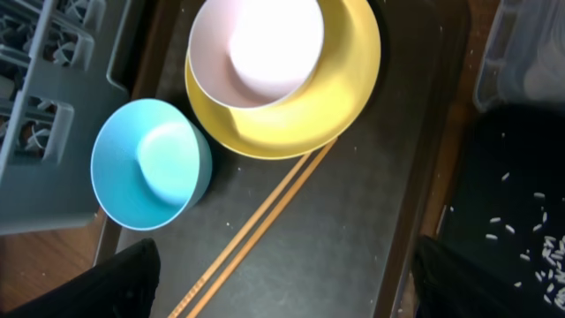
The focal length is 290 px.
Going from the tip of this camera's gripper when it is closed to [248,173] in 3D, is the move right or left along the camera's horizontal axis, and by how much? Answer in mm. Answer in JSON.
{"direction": "left", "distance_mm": 30}

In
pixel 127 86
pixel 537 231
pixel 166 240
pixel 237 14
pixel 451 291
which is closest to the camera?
pixel 451 291

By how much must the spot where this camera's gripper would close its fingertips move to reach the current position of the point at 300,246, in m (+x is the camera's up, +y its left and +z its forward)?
(-0.046, -0.019, 0.169)

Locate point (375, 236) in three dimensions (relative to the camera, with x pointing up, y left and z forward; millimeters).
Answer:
(-68, -83, 247)

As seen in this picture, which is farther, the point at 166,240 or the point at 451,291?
the point at 166,240

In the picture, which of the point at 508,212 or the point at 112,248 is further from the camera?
the point at 112,248

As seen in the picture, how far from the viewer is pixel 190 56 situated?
25.1 centimetres

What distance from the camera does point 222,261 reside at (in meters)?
0.282

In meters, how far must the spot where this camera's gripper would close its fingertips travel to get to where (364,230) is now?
0.174

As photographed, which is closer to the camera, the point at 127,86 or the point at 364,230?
the point at 364,230

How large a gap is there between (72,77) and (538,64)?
0.392m

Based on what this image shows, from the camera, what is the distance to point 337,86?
260mm

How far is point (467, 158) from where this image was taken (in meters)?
0.232

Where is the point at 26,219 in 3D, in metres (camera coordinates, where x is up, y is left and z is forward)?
(-0.057, 0.236, 0.264)

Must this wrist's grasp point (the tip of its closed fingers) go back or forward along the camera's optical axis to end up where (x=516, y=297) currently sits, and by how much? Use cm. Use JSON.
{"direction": "back", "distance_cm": 3.7}

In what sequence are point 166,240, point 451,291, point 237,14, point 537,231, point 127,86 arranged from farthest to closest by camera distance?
point 127,86 > point 166,240 > point 237,14 > point 537,231 > point 451,291

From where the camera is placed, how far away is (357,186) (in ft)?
0.832

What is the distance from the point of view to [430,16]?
0.809 ft

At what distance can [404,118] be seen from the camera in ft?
0.810

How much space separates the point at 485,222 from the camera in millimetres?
226

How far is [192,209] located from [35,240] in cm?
22.4

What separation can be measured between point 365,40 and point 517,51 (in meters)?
0.117

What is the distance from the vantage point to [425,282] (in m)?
0.087

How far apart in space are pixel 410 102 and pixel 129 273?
24.2 cm

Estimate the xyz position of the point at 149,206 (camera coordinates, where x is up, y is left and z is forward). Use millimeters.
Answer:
(-50, 135, 296)

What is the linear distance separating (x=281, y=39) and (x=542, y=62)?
0.686 ft

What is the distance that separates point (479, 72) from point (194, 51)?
24.2cm
